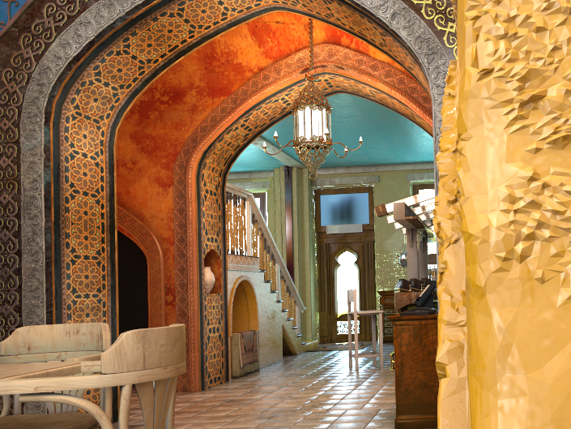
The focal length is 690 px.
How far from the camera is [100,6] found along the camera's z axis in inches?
282

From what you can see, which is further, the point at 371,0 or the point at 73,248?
the point at 73,248

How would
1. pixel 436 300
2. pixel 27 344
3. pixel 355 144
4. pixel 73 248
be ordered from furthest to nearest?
pixel 355 144
pixel 436 300
pixel 73 248
pixel 27 344

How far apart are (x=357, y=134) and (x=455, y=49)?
7847 millimetres

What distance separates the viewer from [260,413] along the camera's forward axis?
25.1 feet

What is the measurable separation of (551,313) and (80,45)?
7208mm

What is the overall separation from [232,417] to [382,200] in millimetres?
10522

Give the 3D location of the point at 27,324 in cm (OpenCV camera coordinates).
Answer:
(-228, 103, 703)

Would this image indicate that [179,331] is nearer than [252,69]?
Yes

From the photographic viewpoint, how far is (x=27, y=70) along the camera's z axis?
7.37 metres

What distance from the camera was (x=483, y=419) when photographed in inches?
17.0

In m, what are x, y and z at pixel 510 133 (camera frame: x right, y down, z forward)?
(0.14, -0.05, 0.44)

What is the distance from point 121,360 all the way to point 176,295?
7.36 meters

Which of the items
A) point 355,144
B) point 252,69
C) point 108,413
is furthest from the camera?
point 355,144

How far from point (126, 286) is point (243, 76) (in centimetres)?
364

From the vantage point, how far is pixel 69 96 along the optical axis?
744 centimetres

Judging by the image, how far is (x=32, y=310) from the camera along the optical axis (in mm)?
7004

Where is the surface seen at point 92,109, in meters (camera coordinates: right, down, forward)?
(-1.90, -1.05, 7.83)

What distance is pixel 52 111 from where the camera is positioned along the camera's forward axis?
287 inches

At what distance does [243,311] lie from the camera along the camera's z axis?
12539 mm

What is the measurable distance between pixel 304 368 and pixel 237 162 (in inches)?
258

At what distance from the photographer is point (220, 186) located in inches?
442

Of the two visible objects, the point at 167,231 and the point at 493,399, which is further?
the point at 167,231
